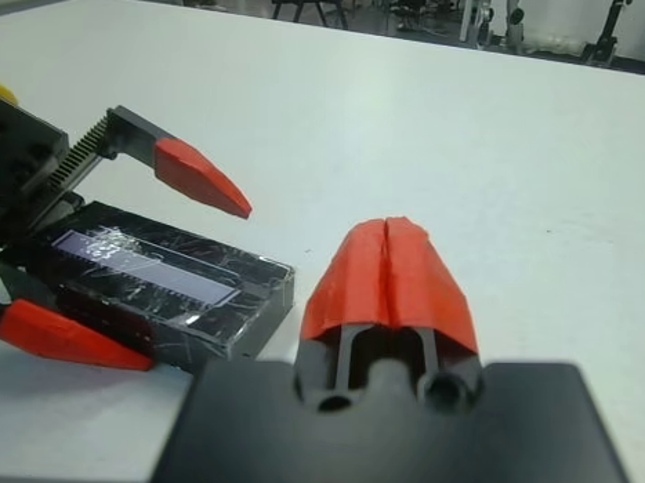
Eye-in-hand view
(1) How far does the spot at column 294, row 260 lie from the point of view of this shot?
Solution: 213 mm.
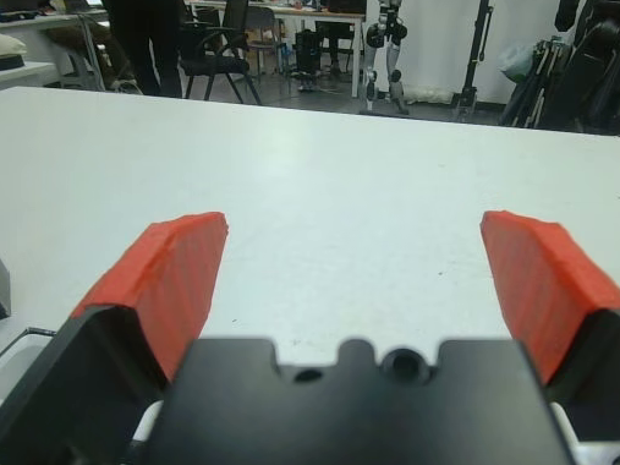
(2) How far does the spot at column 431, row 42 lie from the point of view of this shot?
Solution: 2744 mm.
